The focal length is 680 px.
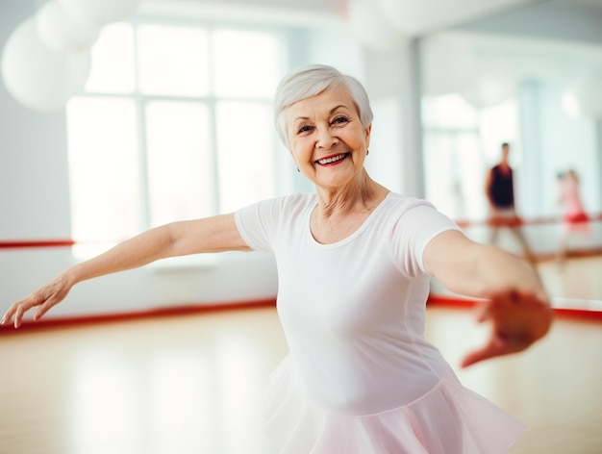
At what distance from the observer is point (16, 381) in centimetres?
396

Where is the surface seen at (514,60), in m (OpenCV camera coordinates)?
(1.85, -1.44, 5.87)

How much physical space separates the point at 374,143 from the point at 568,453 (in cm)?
525

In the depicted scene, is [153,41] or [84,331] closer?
[84,331]

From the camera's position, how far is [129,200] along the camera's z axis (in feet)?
24.8

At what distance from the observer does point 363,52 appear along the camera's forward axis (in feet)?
22.9

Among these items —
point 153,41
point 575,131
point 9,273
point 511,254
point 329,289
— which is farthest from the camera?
point 153,41

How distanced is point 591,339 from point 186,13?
515cm

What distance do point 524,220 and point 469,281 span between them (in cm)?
528

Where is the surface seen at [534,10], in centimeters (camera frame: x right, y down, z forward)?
(194, -180, 563)

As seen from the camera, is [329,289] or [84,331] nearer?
[329,289]

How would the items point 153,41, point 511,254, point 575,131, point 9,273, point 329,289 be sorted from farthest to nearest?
point 153,41 > point 9,273 > point 575,131 > point 329,289 > point 511,254

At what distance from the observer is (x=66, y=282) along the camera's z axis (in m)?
1.44

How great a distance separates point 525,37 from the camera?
18.9ft

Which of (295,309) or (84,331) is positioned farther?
(84,331)

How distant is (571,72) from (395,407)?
4.82 meters

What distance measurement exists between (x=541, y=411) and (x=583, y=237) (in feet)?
9.07

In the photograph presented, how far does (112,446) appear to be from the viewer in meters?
2.68

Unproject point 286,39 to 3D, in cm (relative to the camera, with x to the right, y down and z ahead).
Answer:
(-18, -225, 814)

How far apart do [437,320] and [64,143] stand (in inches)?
156

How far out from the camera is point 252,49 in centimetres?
808

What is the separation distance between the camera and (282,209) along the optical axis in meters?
1.43

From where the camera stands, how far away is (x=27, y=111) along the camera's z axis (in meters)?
6.49
